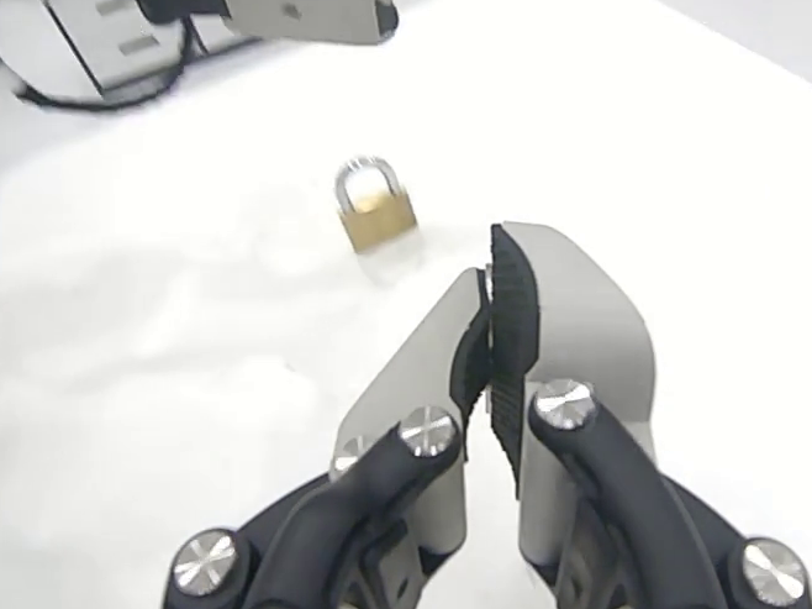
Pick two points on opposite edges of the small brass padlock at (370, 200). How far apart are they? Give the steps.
Actual span ~ 4.4 cm
Edges: (339, 213), (404, 187)
Apparent span = sqrt((404 - 339)**2 + (213 - 187)**2) = 70 px
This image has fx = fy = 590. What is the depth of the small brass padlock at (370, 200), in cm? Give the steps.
Distance from the camera = focal length * actual span / apparent span = 590 * 4.4 / 70 = 37.1 cm
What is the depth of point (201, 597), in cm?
6.7
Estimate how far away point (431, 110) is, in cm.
48.1
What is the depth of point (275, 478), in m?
0.282
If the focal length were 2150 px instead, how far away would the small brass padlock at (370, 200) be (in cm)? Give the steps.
Distance from the camera = focal length * actual span / apparent span = 2150 * 4.4 / 70 = 135.1 cm
